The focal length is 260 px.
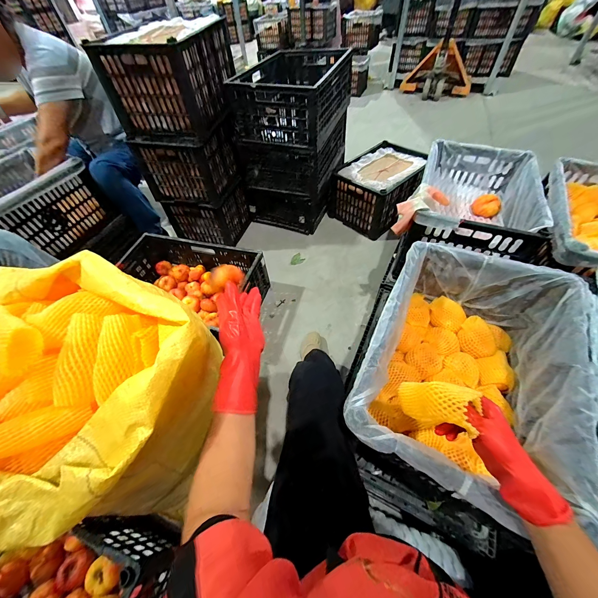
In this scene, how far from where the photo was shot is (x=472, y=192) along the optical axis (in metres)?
1.070

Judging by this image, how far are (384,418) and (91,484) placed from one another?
1.713 ft

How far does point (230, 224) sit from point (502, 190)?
4.141ft

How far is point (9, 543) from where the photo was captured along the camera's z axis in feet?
0.983

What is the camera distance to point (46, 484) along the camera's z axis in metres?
0.318

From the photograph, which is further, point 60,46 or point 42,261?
point 60,46

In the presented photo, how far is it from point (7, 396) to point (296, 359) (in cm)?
80.5

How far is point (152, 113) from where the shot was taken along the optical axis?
3.353 ft

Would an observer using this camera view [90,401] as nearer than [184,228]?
Yes

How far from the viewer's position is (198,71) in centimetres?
99.5

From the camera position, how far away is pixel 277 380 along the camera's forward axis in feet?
3.346

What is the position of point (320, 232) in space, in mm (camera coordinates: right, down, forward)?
(125, -386, 1509)

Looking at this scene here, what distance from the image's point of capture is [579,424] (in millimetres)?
409

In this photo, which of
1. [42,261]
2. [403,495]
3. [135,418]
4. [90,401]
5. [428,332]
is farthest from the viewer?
[42,261]

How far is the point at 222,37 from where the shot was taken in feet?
3.682

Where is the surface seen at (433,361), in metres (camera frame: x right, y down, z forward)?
(0.345, 0.161, 0.667)

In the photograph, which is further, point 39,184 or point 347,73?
point 347,73

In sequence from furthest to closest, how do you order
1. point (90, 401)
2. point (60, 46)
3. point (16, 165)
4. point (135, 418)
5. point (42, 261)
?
point (16, 165)
point (60, 46)
point (42, 261)
point (90, 401)
point (135, 418)

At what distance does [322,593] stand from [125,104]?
1.461 metres

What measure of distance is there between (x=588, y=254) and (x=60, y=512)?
3.485ft

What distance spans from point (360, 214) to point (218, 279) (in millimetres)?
1123

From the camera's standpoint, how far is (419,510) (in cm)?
58.6

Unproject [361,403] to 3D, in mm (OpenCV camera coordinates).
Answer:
(110, 184, 458)
